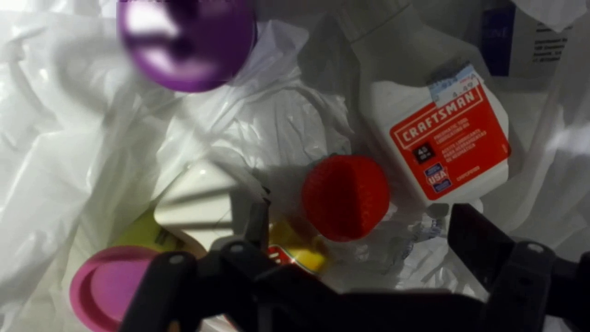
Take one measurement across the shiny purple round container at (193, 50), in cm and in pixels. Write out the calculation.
Real size ~ 4.4 cm
Edges: (124, 46), (254, 46)
Size in the image = 254 - 124 = 130 px
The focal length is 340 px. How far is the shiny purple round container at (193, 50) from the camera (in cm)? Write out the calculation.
Distance from the camera = focal length * real size / size in the image = 340 * 4.4 / 130 = 11.5 cm
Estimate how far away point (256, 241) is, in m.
0.12
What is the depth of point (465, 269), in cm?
20.2
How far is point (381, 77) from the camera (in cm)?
15.1
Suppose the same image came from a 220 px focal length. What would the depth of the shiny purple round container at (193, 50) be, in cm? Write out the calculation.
Distance from the camera = focal length * real size / size in the image = 220 * 4.4 / 130 = 7.4 cm
